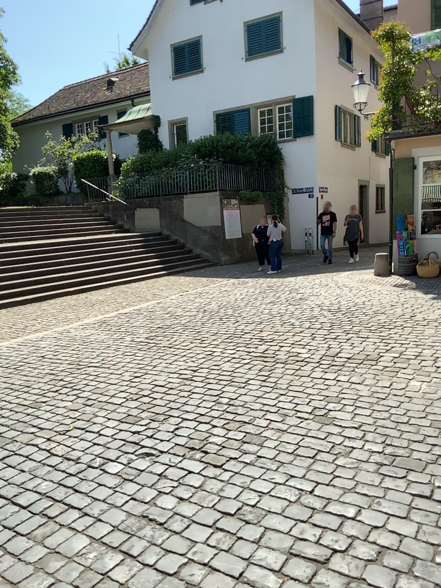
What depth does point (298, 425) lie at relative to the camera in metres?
3.58

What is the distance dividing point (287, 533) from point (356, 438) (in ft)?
3.55

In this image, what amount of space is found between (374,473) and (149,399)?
204cm

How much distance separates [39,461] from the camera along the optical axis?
10.8 feet

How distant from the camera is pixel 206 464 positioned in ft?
10.3

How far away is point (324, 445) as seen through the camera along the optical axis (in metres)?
3.25

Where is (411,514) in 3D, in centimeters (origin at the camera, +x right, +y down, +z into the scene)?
(96, 113, 248)

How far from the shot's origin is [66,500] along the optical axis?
2.87m

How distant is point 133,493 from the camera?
2871 millimetres

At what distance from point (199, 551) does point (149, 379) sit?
251 cm

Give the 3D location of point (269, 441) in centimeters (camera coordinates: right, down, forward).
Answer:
(33, 103, 339)

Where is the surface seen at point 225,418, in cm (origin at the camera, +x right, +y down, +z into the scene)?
(3, 97, 377)

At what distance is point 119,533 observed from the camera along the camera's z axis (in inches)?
100

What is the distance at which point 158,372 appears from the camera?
4926mm

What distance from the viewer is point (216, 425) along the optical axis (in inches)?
144
